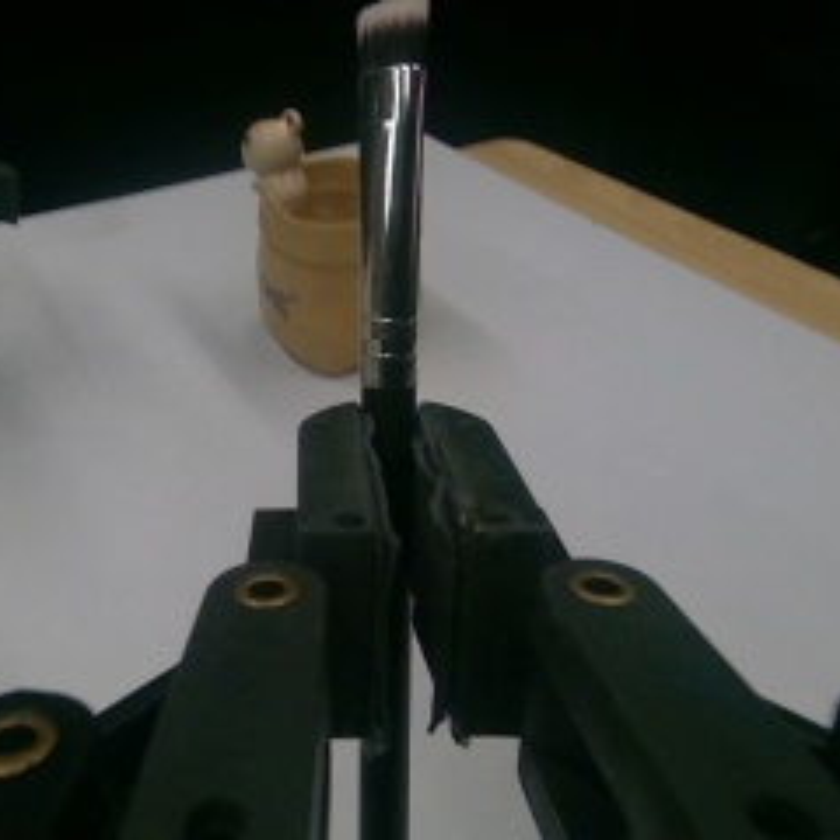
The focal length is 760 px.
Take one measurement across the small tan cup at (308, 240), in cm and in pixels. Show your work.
Real size: about 9.5 cm
Endpoints: (308, 162), (308, 365)
Size in pixels = 365 - 162 = 203 px
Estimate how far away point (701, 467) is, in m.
0.305
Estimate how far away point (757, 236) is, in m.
1.432
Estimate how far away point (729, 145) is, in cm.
136.5
